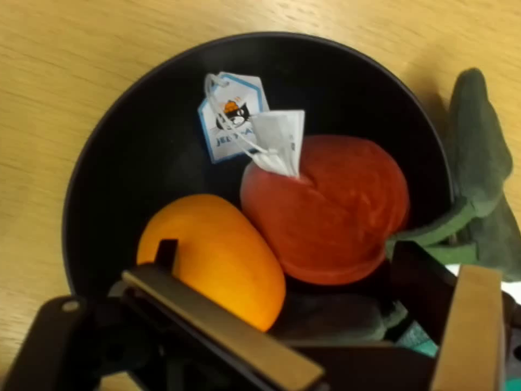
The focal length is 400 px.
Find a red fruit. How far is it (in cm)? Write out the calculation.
Position in the image: (326, 215)
Endpoints: (265, 239), (403, 176)
Size in pixels = sqrt((403 - 265)**2 + (239 - 176)**2) = 152 px
Physical size ~ 6.5 cm
Distance = focal length * physical size / size in pixels = 400 * 6.5 / 152 = 17.1 cm
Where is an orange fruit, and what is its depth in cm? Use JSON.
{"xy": [228, 266], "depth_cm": 15.8}
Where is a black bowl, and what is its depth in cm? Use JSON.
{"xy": [143, 166], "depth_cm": 21.1}
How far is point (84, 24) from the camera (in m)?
0.203
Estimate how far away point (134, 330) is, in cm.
10.9
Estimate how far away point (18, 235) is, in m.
0.226
